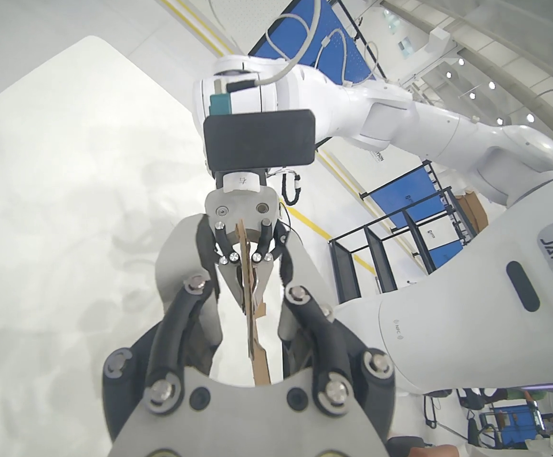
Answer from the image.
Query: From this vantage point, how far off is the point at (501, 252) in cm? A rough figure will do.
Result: I'd estimate 35 cm.
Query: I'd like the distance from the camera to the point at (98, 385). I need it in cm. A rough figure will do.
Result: 22 cm, roughly.
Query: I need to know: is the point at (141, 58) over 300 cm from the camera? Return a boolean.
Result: false
